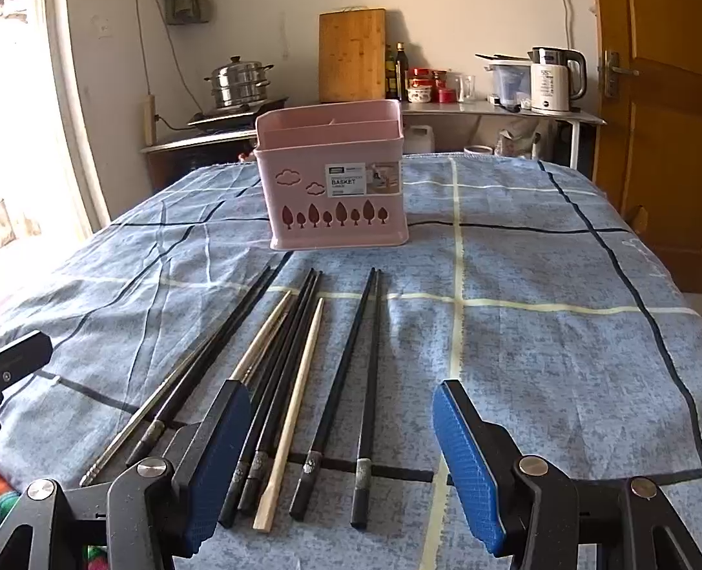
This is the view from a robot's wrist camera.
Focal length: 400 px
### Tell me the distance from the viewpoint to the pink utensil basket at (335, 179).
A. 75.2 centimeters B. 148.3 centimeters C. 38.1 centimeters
C.

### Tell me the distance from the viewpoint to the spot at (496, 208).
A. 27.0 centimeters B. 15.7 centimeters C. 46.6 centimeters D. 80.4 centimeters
C.

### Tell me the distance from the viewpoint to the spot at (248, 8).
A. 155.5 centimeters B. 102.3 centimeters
A.

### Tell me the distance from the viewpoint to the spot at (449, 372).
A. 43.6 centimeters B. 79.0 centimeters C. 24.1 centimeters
C.

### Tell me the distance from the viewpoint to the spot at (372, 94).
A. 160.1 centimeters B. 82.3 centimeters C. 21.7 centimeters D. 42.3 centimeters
A.

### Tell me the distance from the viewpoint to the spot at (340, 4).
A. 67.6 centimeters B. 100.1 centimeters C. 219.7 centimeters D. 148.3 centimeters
D.

